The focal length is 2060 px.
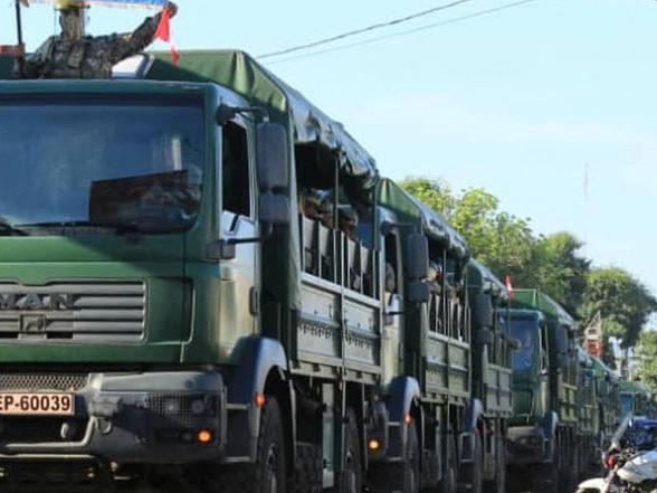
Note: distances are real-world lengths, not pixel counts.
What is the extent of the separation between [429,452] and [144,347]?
353 inches

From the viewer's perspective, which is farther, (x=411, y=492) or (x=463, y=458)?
(x=463, y=458)

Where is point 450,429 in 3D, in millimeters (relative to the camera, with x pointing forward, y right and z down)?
(22679, 1348, 2019)

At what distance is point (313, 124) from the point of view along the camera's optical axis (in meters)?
15.1

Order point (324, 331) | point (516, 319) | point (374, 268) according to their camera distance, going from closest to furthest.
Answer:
1. point (324, 331)
2. point (374, 268)
3. point (516, 319)

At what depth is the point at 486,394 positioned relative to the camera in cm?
2577

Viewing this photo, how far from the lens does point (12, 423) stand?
1207cm

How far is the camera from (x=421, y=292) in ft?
64.1

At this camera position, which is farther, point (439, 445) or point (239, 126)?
point (439, 445)

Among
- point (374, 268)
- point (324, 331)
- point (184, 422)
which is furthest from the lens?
point (374, 268)

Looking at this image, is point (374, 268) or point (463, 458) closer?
point (374, 268)

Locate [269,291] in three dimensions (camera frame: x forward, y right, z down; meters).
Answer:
(13.62, -0.39, 0.30)

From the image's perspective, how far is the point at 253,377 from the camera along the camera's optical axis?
12507mm

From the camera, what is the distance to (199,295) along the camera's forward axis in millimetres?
12069

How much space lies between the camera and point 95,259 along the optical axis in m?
12.0

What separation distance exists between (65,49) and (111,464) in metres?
2.94

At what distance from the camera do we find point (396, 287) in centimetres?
1923

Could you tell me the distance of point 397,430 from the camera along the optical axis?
18.2 m

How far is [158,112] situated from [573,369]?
25702mm

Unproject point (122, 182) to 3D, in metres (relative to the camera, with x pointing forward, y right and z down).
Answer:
(12.20, -1.22, -0.38)

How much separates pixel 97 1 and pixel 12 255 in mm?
4824

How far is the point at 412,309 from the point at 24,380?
824 cm

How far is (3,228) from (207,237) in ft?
3.93
